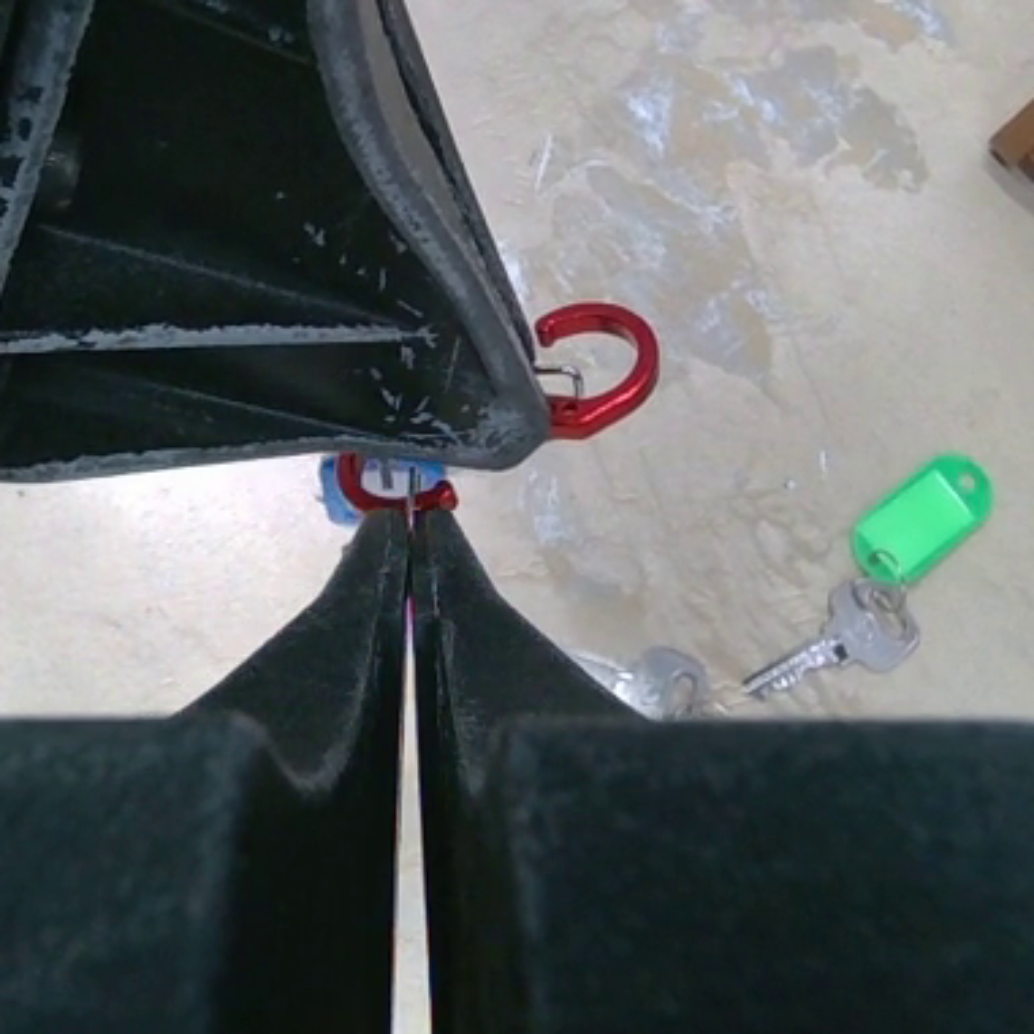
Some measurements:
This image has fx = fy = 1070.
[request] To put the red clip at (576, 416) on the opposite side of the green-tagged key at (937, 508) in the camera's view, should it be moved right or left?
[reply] right
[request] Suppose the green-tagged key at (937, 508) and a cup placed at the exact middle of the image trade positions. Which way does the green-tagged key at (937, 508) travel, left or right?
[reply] left
